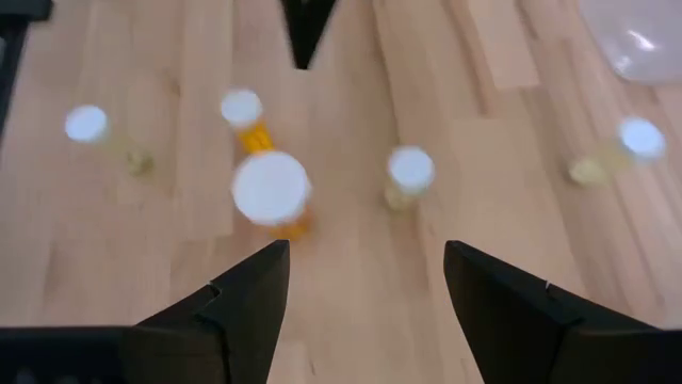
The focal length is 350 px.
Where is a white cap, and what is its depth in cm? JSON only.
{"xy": [271, 185], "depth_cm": 20.3}
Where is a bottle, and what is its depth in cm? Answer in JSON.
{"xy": [633, 148], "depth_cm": 21.6}
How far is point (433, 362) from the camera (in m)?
0.232
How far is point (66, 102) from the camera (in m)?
0.306
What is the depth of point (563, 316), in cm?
6.1
